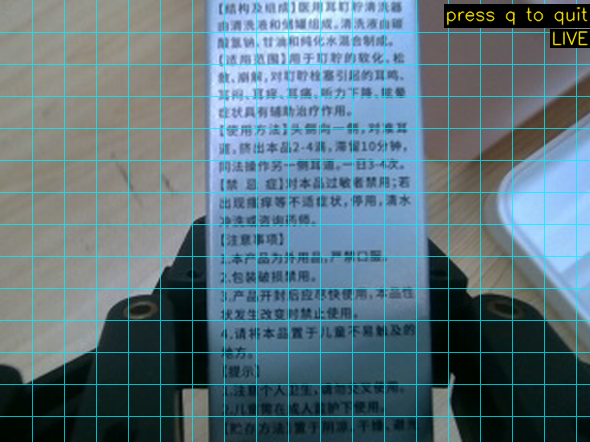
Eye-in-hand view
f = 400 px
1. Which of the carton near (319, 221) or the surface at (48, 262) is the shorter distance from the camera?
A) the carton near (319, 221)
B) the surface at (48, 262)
A)
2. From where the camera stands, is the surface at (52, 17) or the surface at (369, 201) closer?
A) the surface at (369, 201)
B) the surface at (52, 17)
A)
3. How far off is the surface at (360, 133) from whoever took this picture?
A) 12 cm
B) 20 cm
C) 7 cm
C)
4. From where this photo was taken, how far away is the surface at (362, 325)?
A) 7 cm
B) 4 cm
A)
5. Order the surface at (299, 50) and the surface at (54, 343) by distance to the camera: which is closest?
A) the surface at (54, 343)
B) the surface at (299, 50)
B)
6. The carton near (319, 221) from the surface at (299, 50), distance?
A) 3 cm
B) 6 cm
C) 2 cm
A)
